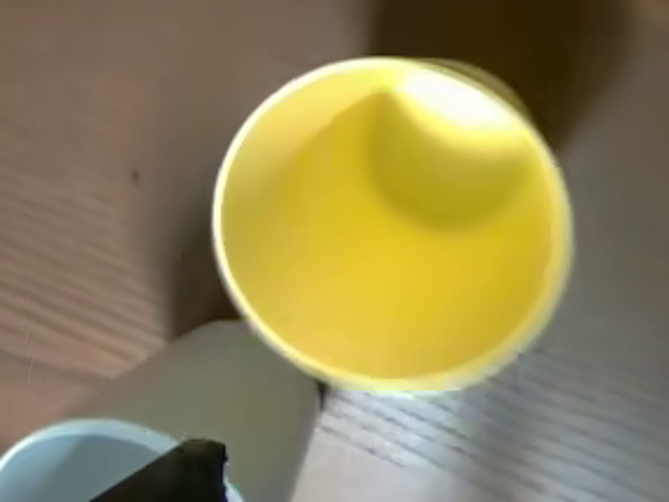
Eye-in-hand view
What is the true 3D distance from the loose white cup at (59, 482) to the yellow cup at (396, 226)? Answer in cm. about 12.3 cm
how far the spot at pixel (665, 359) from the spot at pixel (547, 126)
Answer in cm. about 8.8 cm
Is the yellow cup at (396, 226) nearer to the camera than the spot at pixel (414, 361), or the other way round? the spot at pixel (414, 361)
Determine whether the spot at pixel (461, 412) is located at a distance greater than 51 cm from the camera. no
